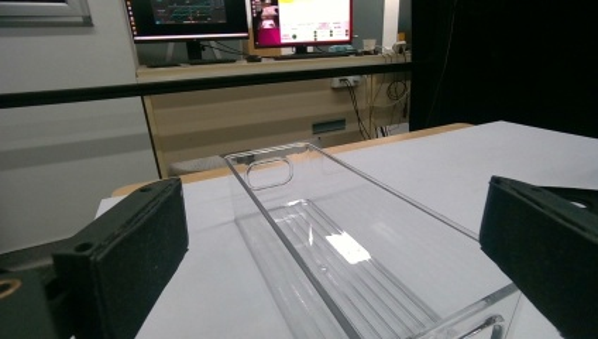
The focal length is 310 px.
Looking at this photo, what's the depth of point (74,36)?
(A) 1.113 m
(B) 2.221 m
A
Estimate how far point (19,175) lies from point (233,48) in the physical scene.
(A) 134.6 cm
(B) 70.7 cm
A
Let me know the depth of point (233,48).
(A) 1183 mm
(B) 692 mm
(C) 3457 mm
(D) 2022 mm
D
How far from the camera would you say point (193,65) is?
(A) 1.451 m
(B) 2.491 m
A
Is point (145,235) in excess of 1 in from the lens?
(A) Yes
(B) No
A
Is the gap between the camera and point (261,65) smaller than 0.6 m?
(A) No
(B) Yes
A
